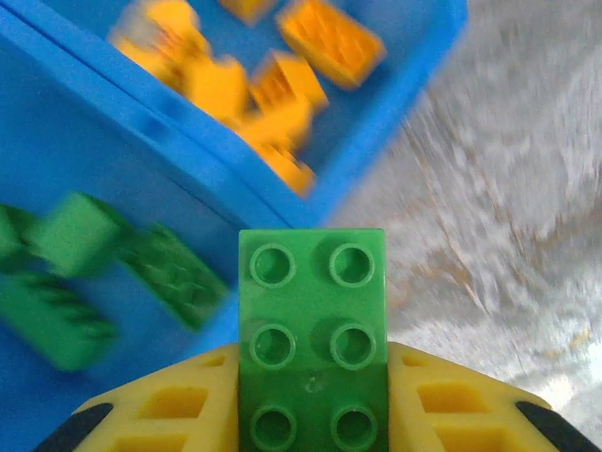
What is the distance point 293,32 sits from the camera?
0.237 metres

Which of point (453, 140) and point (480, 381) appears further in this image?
point (453, 140)

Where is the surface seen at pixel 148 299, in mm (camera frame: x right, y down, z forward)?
(-99, 46, 232)

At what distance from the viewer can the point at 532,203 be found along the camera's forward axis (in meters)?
0.239

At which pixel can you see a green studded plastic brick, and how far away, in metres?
(312,273), 0.076 metres

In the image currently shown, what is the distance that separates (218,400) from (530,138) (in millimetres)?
264

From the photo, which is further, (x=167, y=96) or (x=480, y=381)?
(x=167, y=96)

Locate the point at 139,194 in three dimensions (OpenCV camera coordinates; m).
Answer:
(-0.110, -0.021, 0.244)

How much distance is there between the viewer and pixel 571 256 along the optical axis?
0.762ft

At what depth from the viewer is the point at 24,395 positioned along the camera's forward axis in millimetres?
181

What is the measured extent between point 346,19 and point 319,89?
0.049 metres

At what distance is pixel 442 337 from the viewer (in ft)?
0.741

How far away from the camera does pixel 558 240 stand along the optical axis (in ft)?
0.769

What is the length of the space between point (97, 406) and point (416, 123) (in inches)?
9.50

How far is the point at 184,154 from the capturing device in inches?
5.17

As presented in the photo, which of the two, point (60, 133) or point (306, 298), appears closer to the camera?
point (306, 298)

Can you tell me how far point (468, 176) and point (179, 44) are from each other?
0.205m

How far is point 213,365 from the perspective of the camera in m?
0.078

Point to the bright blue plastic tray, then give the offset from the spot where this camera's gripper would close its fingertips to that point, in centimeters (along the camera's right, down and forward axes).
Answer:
(179,155), offset (-4.6, -6.0, 3.8)
